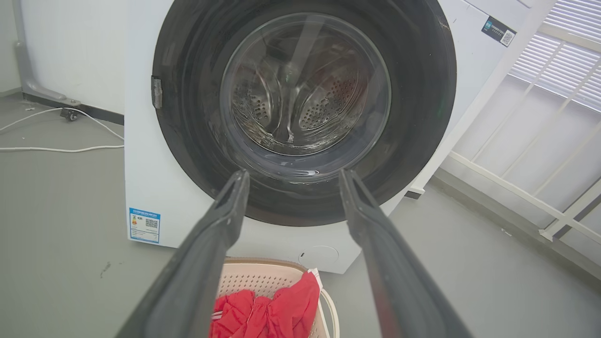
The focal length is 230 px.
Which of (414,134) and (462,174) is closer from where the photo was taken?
(414,134)

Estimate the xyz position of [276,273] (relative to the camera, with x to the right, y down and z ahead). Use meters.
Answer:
(-0.052, 0.264, 0.539)

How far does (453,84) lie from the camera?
1.185 feet

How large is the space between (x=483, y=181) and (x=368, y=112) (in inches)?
65.43

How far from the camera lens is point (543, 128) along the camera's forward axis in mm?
1288

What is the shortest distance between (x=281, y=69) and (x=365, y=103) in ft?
0.56

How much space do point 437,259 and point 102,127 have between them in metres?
1.53

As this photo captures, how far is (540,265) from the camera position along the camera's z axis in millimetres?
1185

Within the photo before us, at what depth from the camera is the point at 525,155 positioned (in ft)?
4.58

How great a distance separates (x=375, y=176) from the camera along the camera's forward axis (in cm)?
46.1

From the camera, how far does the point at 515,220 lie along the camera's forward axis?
4.422 ft

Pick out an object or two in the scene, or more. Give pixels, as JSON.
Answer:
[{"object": "white railing", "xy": [567, 219]}]

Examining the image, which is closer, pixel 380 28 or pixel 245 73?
pixel 380 28

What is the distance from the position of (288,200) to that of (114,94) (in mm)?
943

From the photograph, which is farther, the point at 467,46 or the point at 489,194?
the point at 489,194

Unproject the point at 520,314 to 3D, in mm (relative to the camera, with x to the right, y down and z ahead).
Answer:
(876, 603, 845)

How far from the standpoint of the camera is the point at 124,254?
0.56m

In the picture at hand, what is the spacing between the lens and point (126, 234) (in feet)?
2.00
